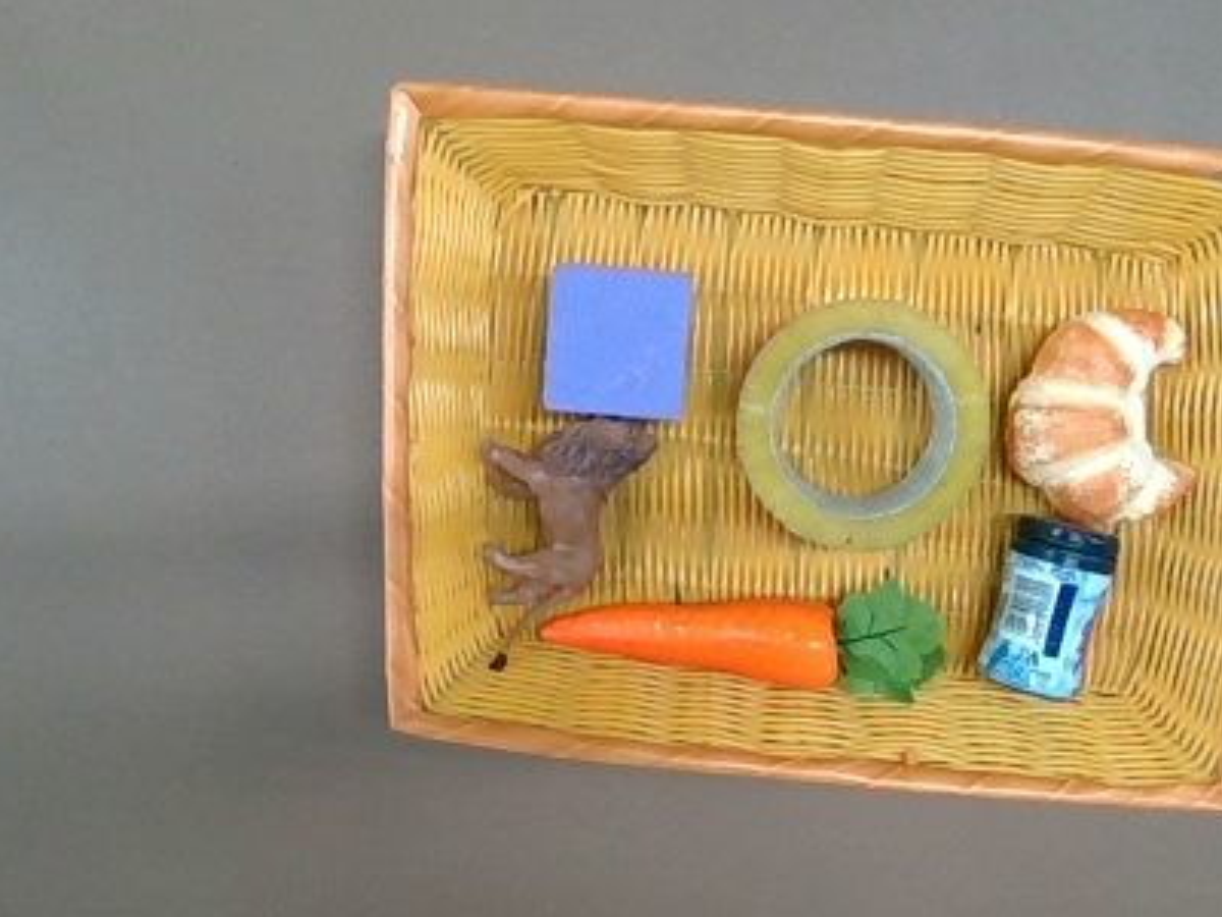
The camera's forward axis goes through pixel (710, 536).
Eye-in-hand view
What are the coordinates, in cm, of the small blue jar in a camera-centered frame with axes x right, y down, z forward?
=> (15.8, 1.5, 53.4)
Report the vector from the camera to the brown toy animal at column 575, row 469 as three numbers in cm, with axes x right, y down, z forward.
=> (-6.2, -3.1, 54.7)
Give the tape's coordinates in the camera frame, in cm, with axes x right, y down, z forward.
=> (7.7, -0.8, 53.1)
